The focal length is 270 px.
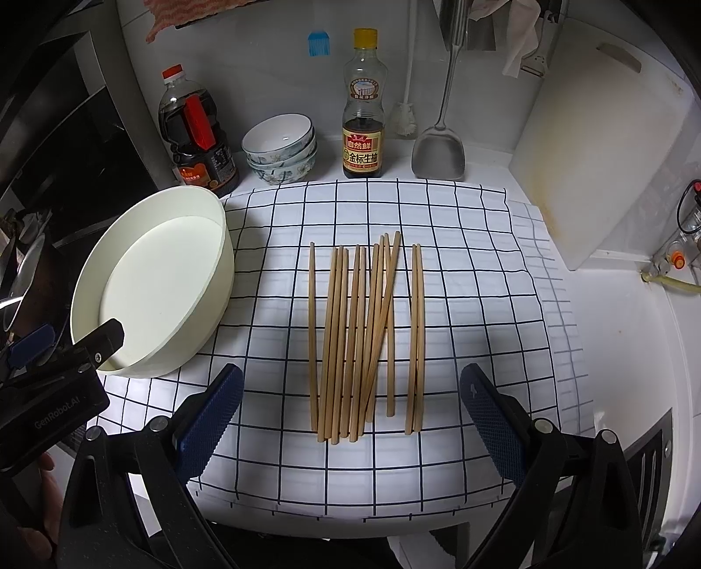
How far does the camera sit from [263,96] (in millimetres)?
350

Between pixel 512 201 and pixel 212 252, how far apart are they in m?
0.487

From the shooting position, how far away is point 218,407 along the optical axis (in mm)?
83

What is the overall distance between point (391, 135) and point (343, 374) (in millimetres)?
417

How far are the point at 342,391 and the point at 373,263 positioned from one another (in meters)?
0.162

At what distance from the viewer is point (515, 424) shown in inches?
2.59

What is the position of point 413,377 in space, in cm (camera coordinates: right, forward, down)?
(6.6, 27.6, 8.4)

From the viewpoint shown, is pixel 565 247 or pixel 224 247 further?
pixel 565 247

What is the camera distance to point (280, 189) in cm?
39.5

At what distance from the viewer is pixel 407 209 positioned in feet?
1.266

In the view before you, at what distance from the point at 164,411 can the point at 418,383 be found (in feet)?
0.994

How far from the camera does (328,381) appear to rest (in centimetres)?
27.4

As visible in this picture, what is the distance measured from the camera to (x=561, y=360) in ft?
0.898

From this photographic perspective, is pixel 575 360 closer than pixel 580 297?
Yes

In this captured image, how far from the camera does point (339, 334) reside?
0.985 ft

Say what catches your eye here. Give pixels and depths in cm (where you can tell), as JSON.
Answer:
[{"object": "white checked cloth", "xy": [473, 280], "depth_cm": 33.2}, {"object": "soy sauce bottle", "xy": [362, 110], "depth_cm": 32.1}, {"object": "white cutting board", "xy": [600, 145]}, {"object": "dark sauce jug", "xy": [197, 131], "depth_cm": 30.2}, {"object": "metal spatula", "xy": [438, 149], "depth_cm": 36.9}]

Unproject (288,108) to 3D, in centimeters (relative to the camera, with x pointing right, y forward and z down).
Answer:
(-11.1, 37.8, -33.4)

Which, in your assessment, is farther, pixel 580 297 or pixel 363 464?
pixel 580 297
